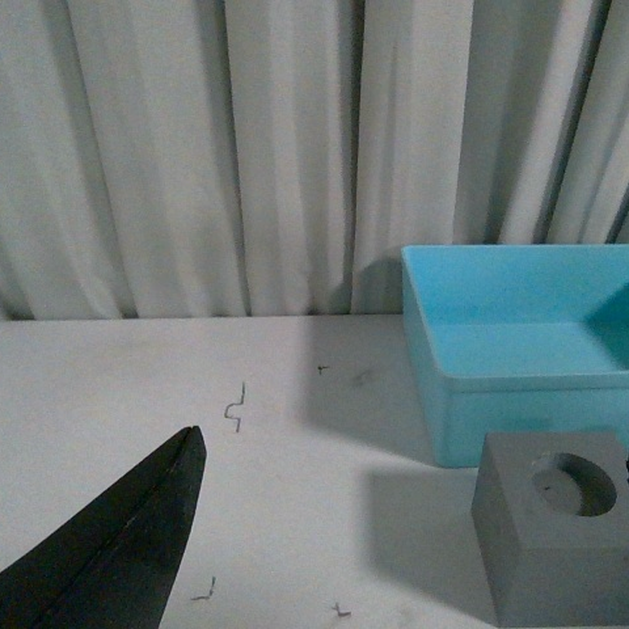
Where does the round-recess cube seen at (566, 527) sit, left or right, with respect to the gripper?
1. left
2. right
2.
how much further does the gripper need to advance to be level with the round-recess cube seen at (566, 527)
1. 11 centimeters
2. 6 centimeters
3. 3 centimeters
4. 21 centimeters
1.
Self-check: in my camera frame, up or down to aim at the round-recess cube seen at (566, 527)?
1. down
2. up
1.
